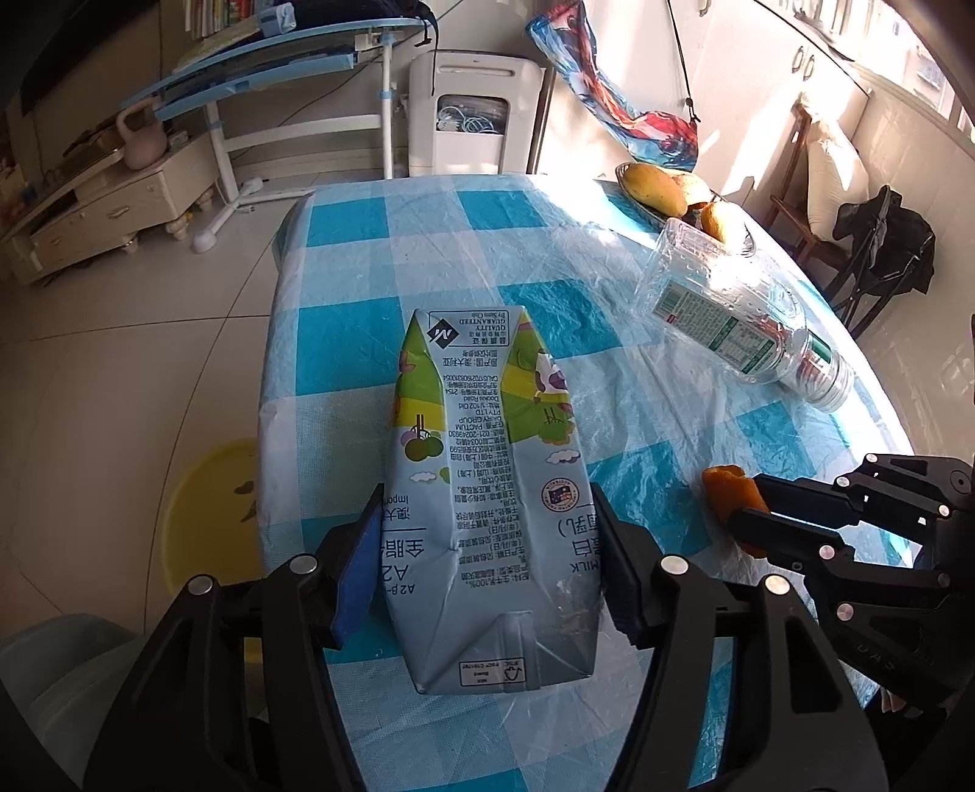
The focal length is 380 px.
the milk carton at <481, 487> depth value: 10.7cm
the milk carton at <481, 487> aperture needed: 6.1cm
